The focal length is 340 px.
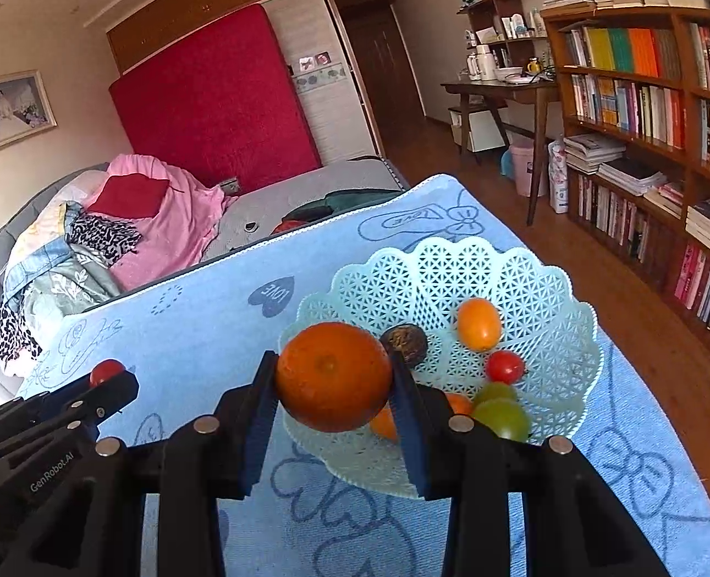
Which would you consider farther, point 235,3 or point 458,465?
point 235,3

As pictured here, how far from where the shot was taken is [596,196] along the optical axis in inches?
52.81

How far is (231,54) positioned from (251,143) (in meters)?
0.88

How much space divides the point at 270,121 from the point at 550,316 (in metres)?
3.01

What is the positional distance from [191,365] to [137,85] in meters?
3.50

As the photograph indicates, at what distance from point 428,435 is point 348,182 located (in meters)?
1.81

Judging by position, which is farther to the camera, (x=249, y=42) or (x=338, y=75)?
(x=338, y=75)

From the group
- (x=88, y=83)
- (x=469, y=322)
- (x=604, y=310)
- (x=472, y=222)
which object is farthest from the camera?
(x=88, y=83)

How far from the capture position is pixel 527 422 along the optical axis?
15.1 cm

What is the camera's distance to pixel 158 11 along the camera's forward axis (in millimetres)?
2147

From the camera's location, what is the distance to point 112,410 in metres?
0.14

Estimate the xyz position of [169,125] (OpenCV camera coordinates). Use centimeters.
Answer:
(-175.3, -155.7, 261.3)

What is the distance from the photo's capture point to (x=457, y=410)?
17.6 centimetres

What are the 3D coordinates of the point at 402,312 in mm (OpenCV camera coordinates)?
(41, 21, 290)

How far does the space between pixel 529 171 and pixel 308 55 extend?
7.580 ft

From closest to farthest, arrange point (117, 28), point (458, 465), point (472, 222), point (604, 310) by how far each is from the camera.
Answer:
point (458, 465) < point (472, 222) < point (604, 310) < point (117, 28)

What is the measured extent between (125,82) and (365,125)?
2.55m

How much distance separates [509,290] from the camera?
10.02 inches

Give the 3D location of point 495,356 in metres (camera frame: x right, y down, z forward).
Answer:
(0.097, 0.047, 0.217)

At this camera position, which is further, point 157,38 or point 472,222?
point 157,38

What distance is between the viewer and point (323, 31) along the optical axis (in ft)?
8.36

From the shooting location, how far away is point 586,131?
1.25 m

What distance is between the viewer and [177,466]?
0.06 meters
